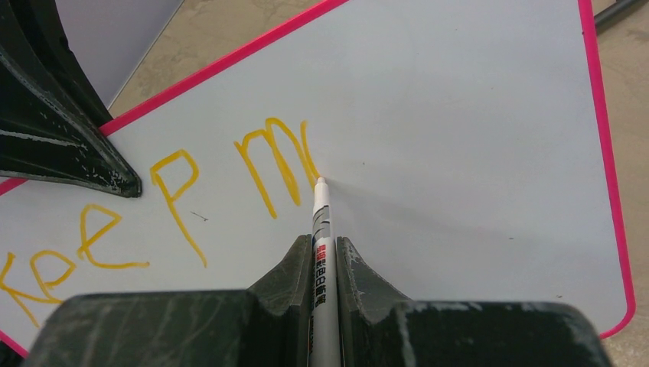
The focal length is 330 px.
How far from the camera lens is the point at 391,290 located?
0.274 feet

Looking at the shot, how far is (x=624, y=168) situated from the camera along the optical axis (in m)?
0.311

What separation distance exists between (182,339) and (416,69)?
0.166 m

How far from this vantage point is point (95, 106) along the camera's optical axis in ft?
0.567

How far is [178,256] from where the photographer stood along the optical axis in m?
0.209

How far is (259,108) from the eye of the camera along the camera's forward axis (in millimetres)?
175

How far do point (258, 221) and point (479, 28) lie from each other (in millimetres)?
156

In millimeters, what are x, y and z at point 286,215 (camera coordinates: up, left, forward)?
(-16, 26, 198)

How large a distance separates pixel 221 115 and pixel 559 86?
0.580 feet

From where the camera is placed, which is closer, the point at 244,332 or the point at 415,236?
the point at 244,332

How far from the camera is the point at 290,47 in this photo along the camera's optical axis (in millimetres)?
163

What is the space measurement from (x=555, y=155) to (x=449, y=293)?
4.14 inches

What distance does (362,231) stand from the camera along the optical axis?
202 millimetres

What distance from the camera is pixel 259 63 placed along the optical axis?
0.166m

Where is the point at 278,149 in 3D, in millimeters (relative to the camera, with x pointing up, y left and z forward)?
(21, 29, 183)

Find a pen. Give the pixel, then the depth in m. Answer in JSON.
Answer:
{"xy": [320, 252], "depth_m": 0.118}

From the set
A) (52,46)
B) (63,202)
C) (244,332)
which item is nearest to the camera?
(244,332)

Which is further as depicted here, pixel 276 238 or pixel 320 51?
pixel 276 238
